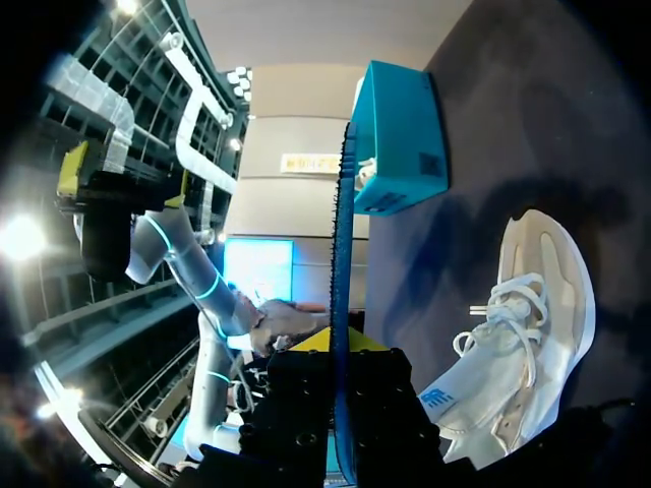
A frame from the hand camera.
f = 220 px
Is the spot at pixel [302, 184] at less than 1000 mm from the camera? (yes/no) No.
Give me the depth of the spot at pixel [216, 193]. 5776 mm.
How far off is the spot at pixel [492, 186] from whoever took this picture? 231 mm.
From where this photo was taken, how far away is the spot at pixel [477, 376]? 101 mm.
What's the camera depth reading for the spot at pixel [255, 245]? 1764 mm.
